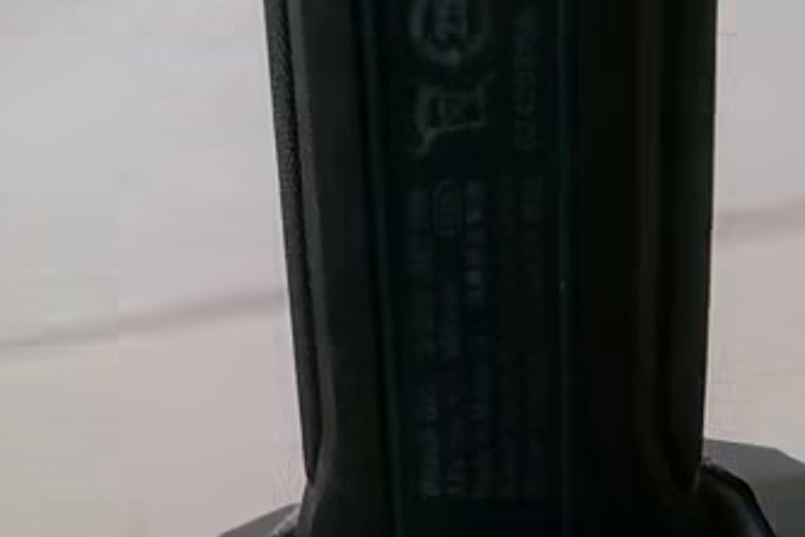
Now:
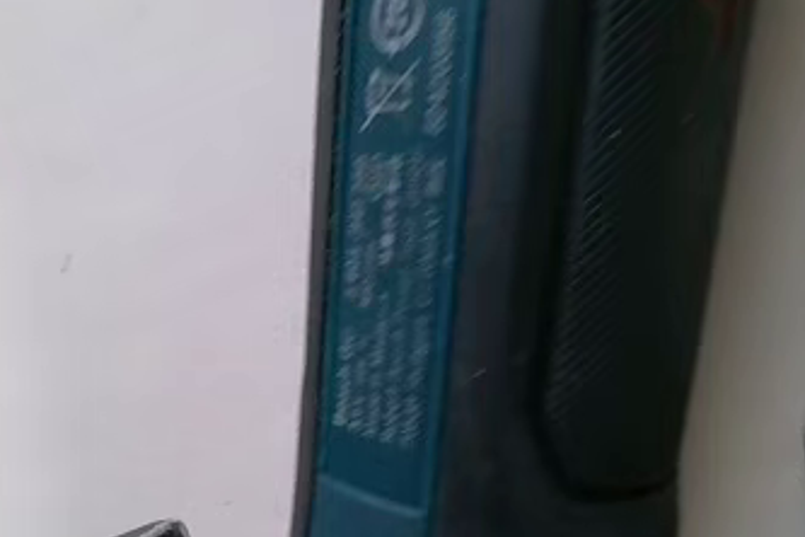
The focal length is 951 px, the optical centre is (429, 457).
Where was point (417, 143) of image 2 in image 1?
moved
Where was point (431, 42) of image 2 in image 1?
moved
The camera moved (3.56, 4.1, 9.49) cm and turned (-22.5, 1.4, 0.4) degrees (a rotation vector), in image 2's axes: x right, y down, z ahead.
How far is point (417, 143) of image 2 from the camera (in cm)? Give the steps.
Match in image 1: it moved, so can't triangulate
Depth ≈ 7.8 cm
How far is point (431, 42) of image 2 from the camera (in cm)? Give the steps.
Match in image 1: it moved, so can't triangulate
Depth ≈ 7.6 cm
